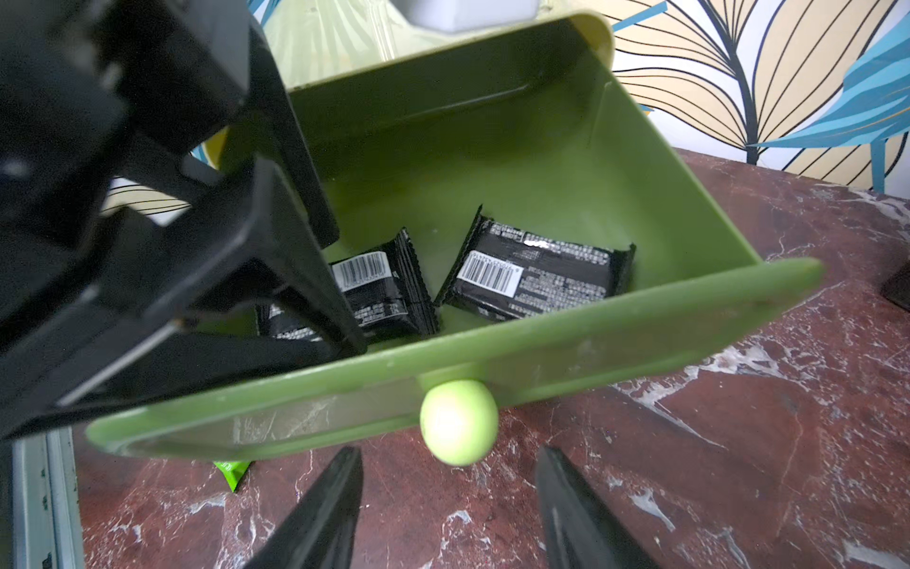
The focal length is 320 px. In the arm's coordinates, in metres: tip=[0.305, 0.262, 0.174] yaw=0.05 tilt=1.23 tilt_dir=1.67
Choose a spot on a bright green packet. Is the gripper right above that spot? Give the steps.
Bright green packet: at (232, 479)
Spot straight below the gripper: (449, 462)
Error right in the picture ≈ -0.196 m
Error up in the picture ≈ 0.038 m, after correcting for the viewing angle (in raw pixels, the point is below the landing spot)
Picture right, in the arm's axes = (cos(yaw), sin(yaw)) = (cos(0.05), sin(0.05)) = (0.999, 0.050)
Picture up, in the arm's axes = (-sin(yaw), cos(yaw)) = (-0.050, 0.999)
Move = error right * picture right + error up * picture up = -0.196 * (0.999, 0.050) + 0.038 * (-0.050, 0.999) = (-0.198, 0.028) m
Goal = tip + move = (0.305, 0.262) + (-0.198, 0.028) = (0.107, 0.290) m
Distance to move = sqrt((-0.198)^2 + 0.028^2) = 0.200 m
Lined up (within 0.02 m)? 0.200 >= 0.02, so no
